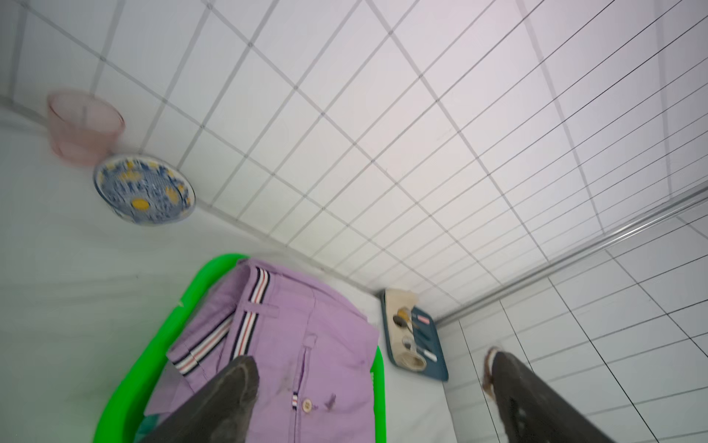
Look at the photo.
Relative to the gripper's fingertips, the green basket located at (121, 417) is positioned 21.3 centimetres to the left, 16.0 centimetres down and 6.1 centimetres forward.
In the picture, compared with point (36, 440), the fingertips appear higher.
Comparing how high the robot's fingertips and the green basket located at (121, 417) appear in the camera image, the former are higher.
